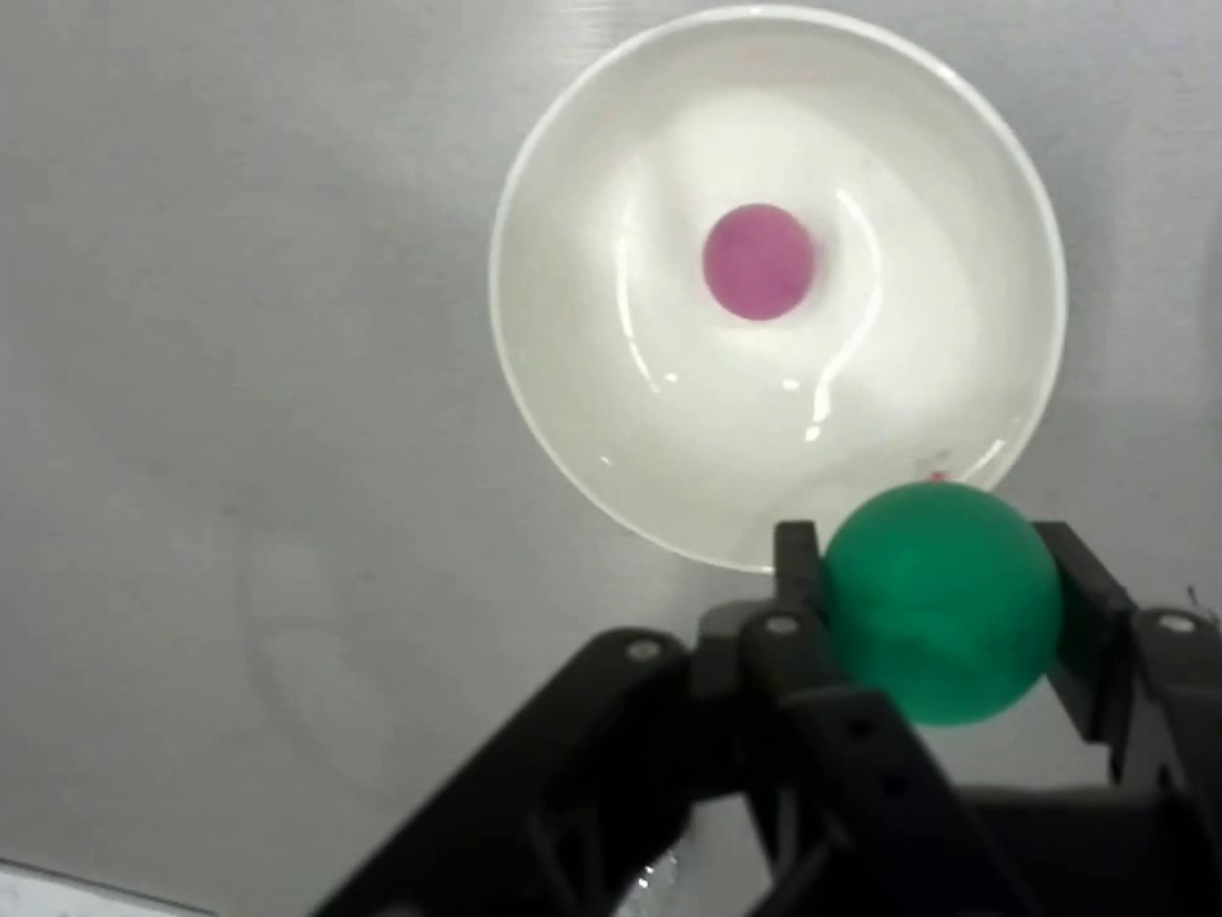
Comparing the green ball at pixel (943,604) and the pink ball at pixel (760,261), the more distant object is the pink ball.
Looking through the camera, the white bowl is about 33.9 cm away.
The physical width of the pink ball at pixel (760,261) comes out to 3.9 cm.
